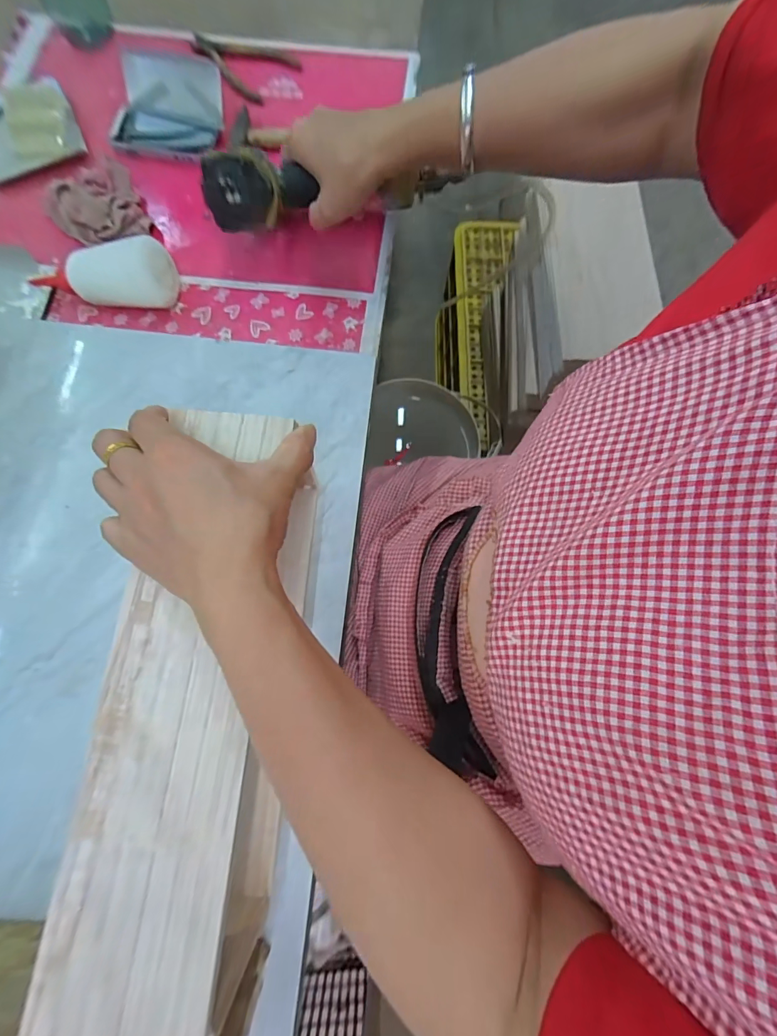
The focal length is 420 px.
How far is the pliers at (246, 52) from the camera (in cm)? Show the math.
Edges: (191, 46), (302, 68)
True size across the line of sight ≈ 15.5 cm
Apparent size = √((302 − 191)² + (68 − 46)²) = 113 px
Distance from the camera = focal length × true size / apparent size = 420 × 15.5 / 113 = 57.6 cm
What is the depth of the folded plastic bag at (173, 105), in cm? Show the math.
Edges: (112, 126), (223, 126)
True size across the line of sight ≈ 13.9 cm
Apparent size = 223 − 112 = 111 px
Distance from the camera = focal length × true size / apparent size = 420 × 13.9 / 111 = 52.6 cm
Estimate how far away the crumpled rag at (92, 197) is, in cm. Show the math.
Edges: (55, 225), (137, 192)
True size across the line of sight ≈ 10.3 cm
Apparent size = √((137 − 55)² + (225 − 192)²) = 88 px
Distance from the camera = focal length × true size / apparent size = 420 × 10.3 / 88 = 49.2 cm
